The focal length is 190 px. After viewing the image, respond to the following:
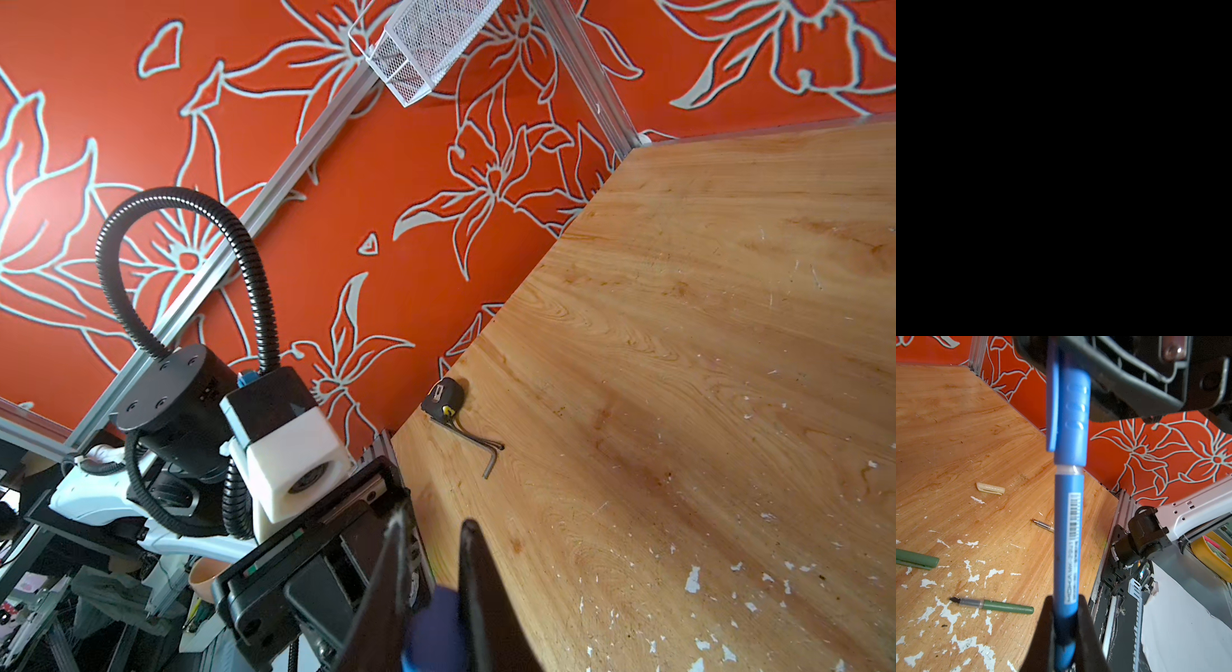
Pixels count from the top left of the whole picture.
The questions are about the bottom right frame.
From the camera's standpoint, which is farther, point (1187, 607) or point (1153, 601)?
point (1187, 607)

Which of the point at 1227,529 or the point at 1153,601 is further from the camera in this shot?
the point at 1227,529

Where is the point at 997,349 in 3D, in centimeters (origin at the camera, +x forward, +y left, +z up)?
(67.3, 24.2, 52.8)

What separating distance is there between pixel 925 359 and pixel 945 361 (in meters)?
0.069

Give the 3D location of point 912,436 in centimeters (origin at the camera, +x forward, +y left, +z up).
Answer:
(38.7, 31.3, 13.1)

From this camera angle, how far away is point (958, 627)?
0.258 m

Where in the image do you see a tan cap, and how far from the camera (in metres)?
(991, 488), 0.404 metres

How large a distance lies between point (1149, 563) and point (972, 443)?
565mm

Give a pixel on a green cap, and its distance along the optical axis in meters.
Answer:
(914, 559), 0.267 meters

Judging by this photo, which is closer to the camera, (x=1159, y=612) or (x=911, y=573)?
(x=911, y=573)

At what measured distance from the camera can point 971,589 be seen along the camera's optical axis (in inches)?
11.44

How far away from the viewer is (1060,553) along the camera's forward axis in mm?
77

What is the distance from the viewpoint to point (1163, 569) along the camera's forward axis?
0.578m

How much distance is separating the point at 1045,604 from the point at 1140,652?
1.324 ft

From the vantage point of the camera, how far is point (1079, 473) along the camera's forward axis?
7.3 cm

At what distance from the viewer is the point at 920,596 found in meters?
0.256

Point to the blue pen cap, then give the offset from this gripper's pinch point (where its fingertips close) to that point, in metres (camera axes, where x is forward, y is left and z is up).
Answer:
[1072,409], offset (-0.028, -0.003, 0.080)

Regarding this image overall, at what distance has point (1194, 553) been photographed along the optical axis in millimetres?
738

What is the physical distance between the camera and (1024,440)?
1.934ft

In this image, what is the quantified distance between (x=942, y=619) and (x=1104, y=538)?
38.3 cm

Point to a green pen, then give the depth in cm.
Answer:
[995, 605], 28.8 cm
